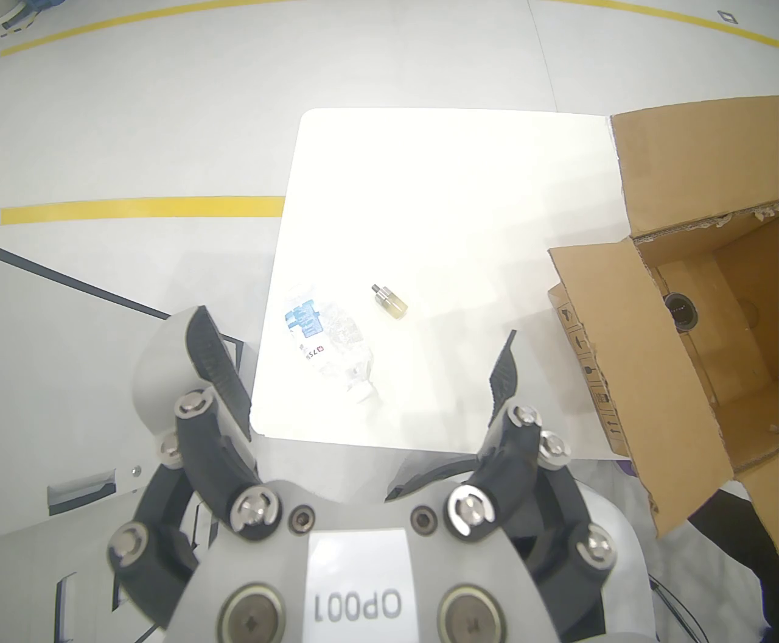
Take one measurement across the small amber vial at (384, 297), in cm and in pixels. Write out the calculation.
Physical size ≈ 6.4 cm
Edge pixels: (372, 286), (404, 315)
Apparent size = √((404 − 372)² + (315 − 286)²) = 43 px
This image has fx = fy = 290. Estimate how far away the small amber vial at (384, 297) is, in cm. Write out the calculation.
Depth = focal length × physical size ÷ apparent size = 290 × 6.4 ÷ 43 = 43.2 cm
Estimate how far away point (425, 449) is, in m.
0.386
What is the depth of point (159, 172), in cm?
128.3
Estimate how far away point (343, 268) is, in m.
0.460
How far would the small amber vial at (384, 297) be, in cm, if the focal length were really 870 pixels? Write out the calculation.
Depth = focal length × physical size ÷ apparent size = 870 × 6.4 ÷ 43 = 129.5 cm
